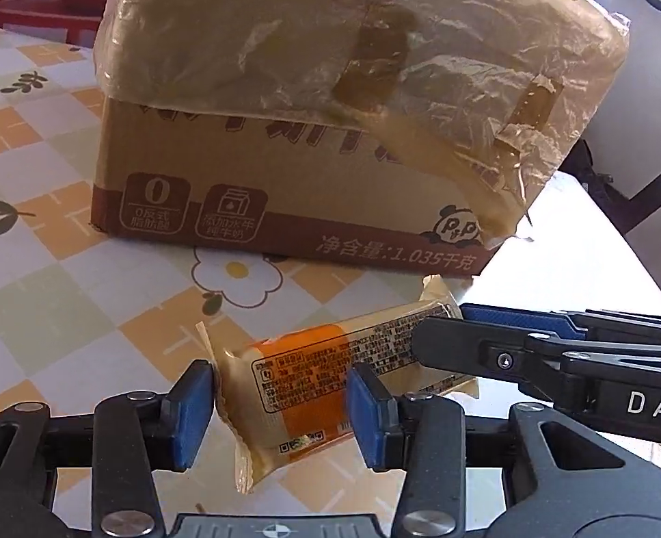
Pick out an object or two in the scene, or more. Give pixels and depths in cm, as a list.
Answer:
- brown cardboard box (342, 62): 23.4 cm

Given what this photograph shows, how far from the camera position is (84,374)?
0.723 ft

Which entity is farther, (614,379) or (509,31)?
(509,31)

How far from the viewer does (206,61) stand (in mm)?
217

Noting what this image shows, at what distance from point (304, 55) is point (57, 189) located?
0.184m

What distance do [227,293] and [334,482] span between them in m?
0.125

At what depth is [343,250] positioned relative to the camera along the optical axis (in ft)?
1.110

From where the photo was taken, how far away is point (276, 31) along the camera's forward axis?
0.705 ft

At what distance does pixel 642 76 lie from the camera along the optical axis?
116.9cm

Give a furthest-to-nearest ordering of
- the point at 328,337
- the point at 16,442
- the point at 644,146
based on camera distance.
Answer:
the point at 644,146
the point at 328,337
the point at 16,442

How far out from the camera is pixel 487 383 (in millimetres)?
323

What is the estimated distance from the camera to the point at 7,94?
34.0 centimetres

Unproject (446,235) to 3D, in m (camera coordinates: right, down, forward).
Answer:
(0.081, -0.023, 0.353)

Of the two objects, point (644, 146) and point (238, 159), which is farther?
point (644, 146)

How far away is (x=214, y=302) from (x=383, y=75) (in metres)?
0.154

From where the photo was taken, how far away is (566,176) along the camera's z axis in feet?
2.352

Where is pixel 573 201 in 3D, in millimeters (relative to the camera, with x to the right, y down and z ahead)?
(340, -90, 649)

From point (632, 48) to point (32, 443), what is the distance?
1588 millimetres
